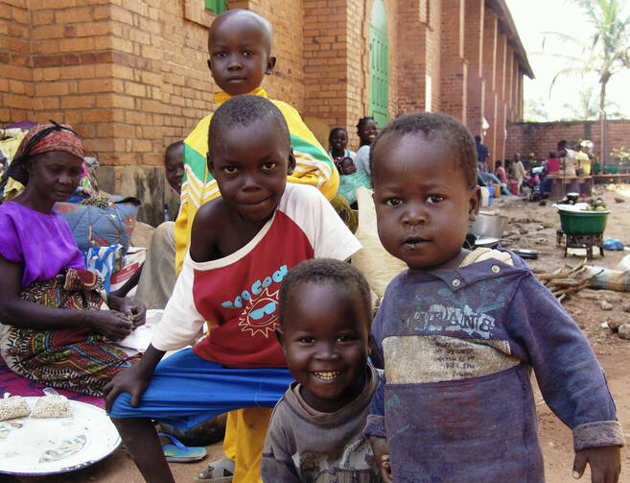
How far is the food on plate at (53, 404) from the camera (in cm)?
266.0
